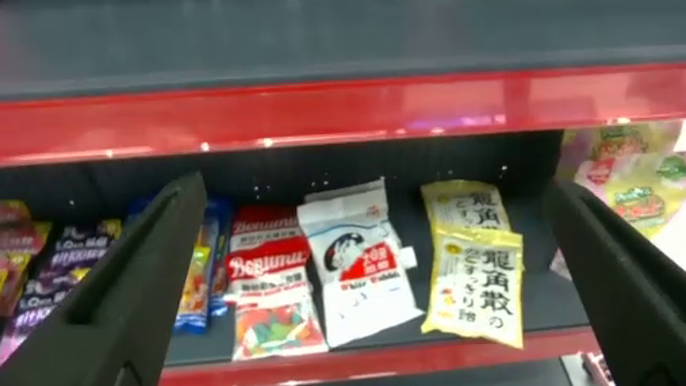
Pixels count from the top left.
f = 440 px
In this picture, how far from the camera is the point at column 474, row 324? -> ~59 centimeters
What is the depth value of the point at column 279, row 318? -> ~60 centimeters
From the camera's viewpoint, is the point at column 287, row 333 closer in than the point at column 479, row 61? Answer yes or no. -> no
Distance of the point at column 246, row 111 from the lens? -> ~29 centimeters
